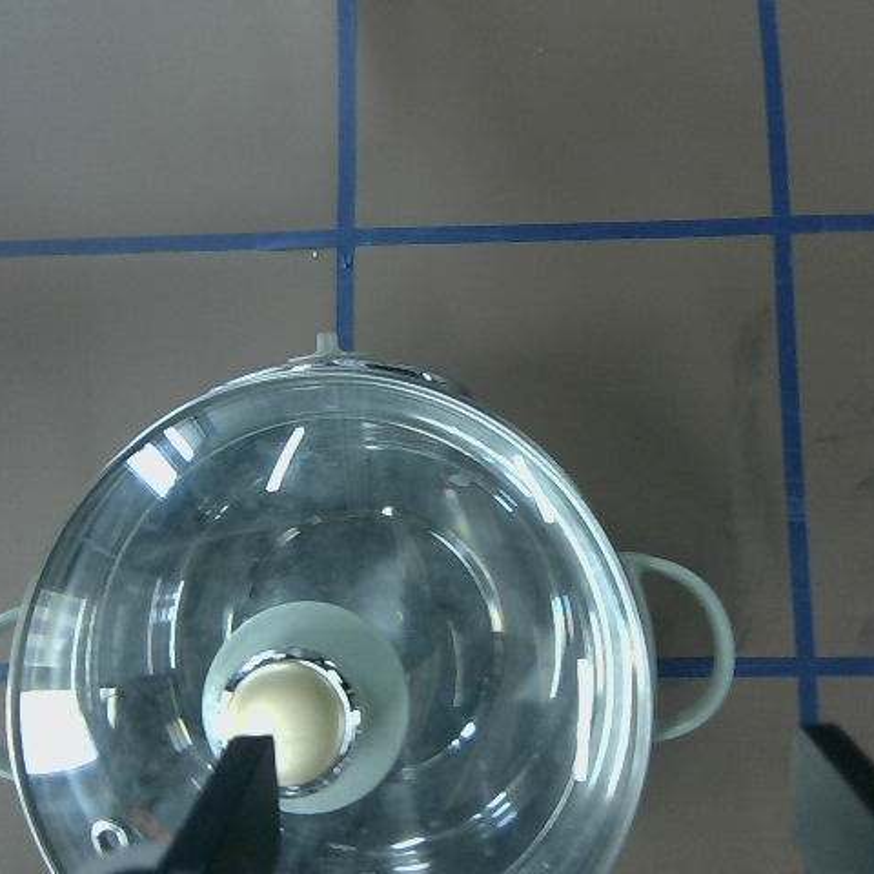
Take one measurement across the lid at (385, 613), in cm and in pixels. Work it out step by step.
True size ≈ 23.4 cm
Opposite edges: (26, 612), (636, 614)
Apparent size = sqrt((636 - 26)^2 + (614 - 612)^2) = 610 px
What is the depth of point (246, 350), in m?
0.468
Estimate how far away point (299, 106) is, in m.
0.480
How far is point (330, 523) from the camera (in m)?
0.400
